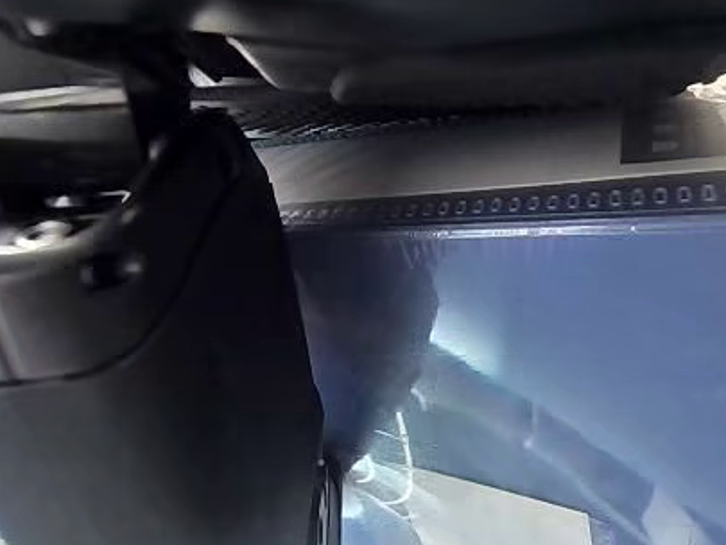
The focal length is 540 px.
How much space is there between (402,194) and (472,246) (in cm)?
1.4

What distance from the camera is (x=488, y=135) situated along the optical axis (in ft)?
0.281

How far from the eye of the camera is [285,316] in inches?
3.06

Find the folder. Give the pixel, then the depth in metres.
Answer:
(710, 379), 0.074 metres

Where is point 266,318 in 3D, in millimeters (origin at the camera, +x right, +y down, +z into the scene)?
(-13, 6, 74)

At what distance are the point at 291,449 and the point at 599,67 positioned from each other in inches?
2.59

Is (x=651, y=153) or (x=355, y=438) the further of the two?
(x=355, y=438)

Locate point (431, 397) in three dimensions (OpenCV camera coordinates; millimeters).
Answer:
(12, 22, 95)

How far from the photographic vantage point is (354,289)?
0.281ft

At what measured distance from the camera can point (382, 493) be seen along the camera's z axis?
0.386ft

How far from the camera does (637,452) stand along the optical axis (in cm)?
8.7

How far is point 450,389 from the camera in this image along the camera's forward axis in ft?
0.302

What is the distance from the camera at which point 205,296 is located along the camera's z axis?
0.203ft

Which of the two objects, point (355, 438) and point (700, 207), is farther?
point (355, 438)

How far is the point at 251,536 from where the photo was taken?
0.078 m

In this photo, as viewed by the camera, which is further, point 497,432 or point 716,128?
point 497,432

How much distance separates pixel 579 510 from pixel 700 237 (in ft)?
0.199

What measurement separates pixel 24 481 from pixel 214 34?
52 mm
